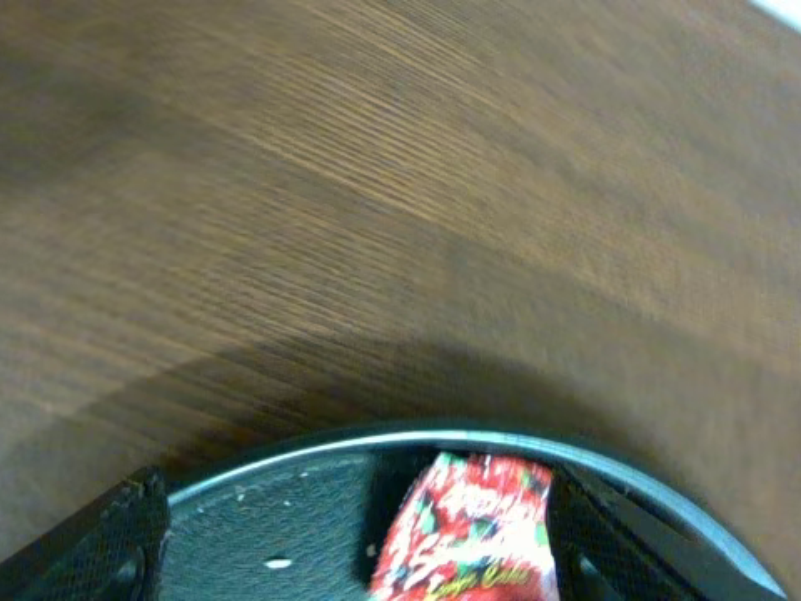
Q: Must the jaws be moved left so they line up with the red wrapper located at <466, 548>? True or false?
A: false
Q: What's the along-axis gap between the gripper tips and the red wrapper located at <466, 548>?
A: approx. 5.4 cm
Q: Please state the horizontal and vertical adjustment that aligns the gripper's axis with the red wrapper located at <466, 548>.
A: right 3.6 cm / down 7.9 cm
